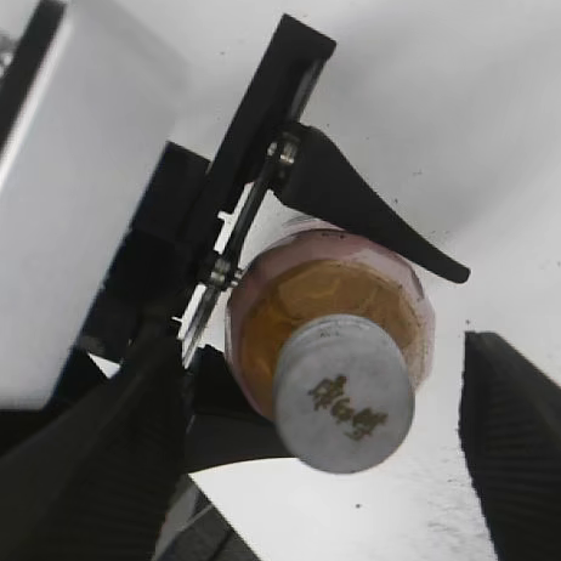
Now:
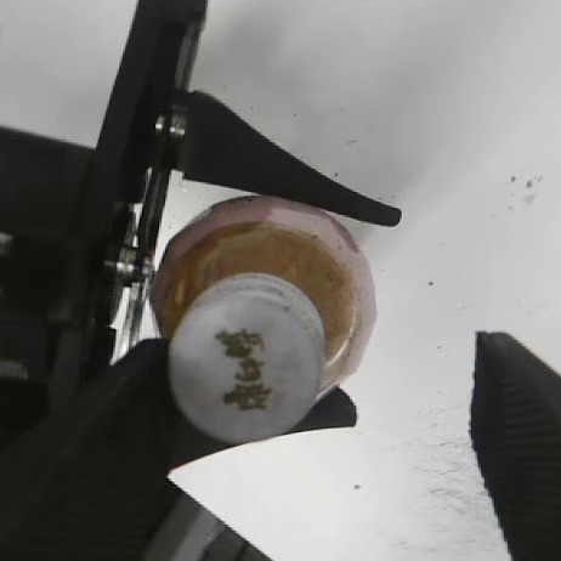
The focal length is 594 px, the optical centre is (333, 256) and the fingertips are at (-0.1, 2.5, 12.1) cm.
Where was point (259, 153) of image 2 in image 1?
[356, 195]
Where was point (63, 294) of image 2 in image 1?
[164, 293]
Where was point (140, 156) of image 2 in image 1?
[246, 174]
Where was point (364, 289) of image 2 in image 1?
[431, 342]
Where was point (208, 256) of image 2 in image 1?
[299, 284]
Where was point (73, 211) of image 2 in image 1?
[184, 215]
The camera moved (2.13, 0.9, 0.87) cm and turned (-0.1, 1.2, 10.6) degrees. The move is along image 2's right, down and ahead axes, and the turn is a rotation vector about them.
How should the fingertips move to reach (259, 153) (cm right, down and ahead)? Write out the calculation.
Same point in image 1: (356, 195)
Lens distortion: small
With the camera's turn undone = (356, 195) rotated by (0.1, -1.2, -10.6) degrees = (332, 192)
Shift in x = 332 - 259 = 73 px
Pixels from centre = 332 - 333 = -1 px
Depth = (focal length × move right - pixels from centre × move ahead) / shift = (594 × 2.13 - (-1) × 0.87) / 73 = (1265.22 - (-0.87)) / 73 = 1266.09 / 73 = 17.3 cm
Right of the camera = (x - centre x) × depth / focal length = (259 - 333) × 17.3 / 594 = -2.2 cm
Down from the camera = (y - centre y) × depth / focal length = (153 - 256) × 17.3 / 594 = -3.0 cm
From the fingertips = (right, down, depth) - fingertips = (-2.2, -3.0, 17.3) - (-0.1, 2.5, 12.1) = (-2.1, -5.5, 5.2) cm
Is that point where the fingertips would close? no
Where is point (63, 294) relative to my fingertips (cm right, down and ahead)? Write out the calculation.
Same point in image 1: (164, 293)
Lens distortion: small
With the camera's turn undone = (164, 293) rotated by (0.1, -1.2, -10.6) degrees = (160, 324)
Shift in x = 160 - 63 = 97 px
Pixels from centre = 160 - 333 = -173 px
Depth = (focal length × move right - pixels from centre × move ahead) / shift = (594 × 2.13 - (-173) × 0.87) / 97 = (1265.22 - (-150.51)) / 97 = 1415.73 / 97 = 14.6 cm
Right of the camera = (x - centre x) × depth / focal length = (63 - 333) × 14.6 / 594 = -6.6 cm
Down from the camera = (y - centre y) × depth / focal length = (294 - 256) × 14.6 / 594 = 0.9 cm
From the fingertips = (right, down, depth) - fingertips = (-6.6, 0.9, 14.6) - (-0.1, 2.5, 12.1) = (-6.5, -1.6, 2.5) cm
Is that point where the fingertips would close? no
